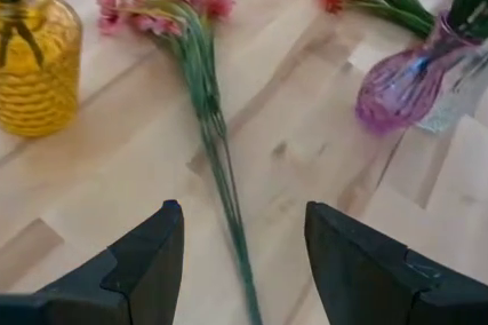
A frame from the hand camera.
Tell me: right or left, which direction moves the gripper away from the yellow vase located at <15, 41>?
right
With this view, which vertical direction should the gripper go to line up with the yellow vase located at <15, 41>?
up
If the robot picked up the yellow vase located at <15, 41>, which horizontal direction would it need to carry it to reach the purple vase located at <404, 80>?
right
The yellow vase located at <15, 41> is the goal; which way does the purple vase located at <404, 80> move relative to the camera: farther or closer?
closer
